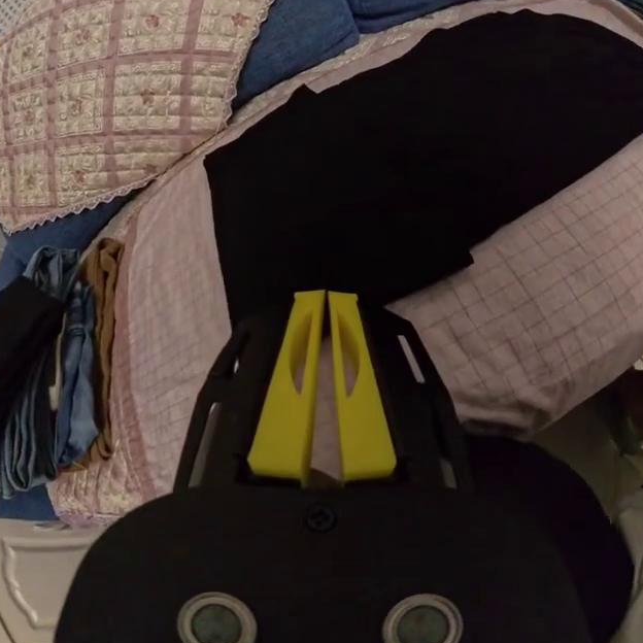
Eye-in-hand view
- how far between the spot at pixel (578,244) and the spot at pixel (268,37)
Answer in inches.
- About 30.8 inches.
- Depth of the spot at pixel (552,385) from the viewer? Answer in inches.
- About 10.0 inches.
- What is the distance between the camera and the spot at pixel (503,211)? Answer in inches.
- About 11.9 inches.
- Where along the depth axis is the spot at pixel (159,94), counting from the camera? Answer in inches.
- About 20.1 inches.
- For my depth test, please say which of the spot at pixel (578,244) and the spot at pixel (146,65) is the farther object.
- The spot at pixel (146,65).
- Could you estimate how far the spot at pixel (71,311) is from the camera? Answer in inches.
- About 21.8 inches.
